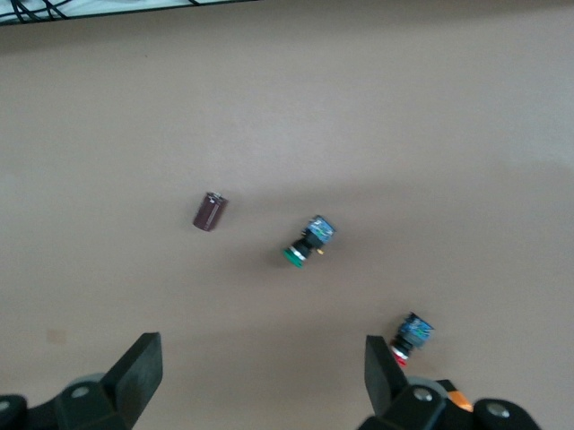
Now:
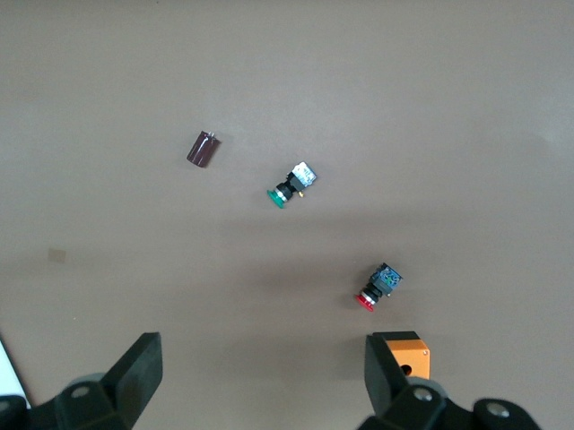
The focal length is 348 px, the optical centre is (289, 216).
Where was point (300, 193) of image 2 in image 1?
[319, 250]
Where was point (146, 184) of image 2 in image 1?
[149, 253]
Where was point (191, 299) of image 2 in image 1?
[208, 370]
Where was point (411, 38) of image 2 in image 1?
[423, 76]
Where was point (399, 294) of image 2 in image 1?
[431, 345]
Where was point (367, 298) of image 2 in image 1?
[397, 353]
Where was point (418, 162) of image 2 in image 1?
[440, 205]
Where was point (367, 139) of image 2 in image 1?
[384, 185]
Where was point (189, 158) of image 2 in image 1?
[195, 222]
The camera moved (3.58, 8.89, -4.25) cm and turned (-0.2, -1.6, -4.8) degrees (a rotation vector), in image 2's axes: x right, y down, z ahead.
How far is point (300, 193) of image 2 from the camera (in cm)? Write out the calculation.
Same point in image 1: (319, 250)
Lens distortion: small
Corrected for the turn = (319, 250) rotated by (0.2, 1.6, 4.8) degrees = (326, 252)
Shift in y = 252 - 193 = 59 px
Pixels from centre = 252 - 216 = 36 px
Depth = (focal length · move down - pixels from centre · move ahead) / shift = (348 · 8.89 - 36 · (-4.25)) / 59 = (3093.72 - (-153)) / 59 = 3246.72 / 59 = 55.0 cm
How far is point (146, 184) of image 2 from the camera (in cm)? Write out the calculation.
Same point in image 1: (149, 253)
Lens distortion: small
Corrected for the turn = (149, 253) rotated by (0.2, 1.6, 4.8) degrees = (158, 240)
Shift in y = 240 - 184 = 56 px
Pixels from centre = 240 - 216 = 24 px
Depth = (focal length · move down - pixels from centre · move ahead) / shift = (348 · 8.89 - 24 · (-4.25)) / 56 = (3093.72 - (-102)) / 56 = 3195.72 / 56 = 57.1 cm
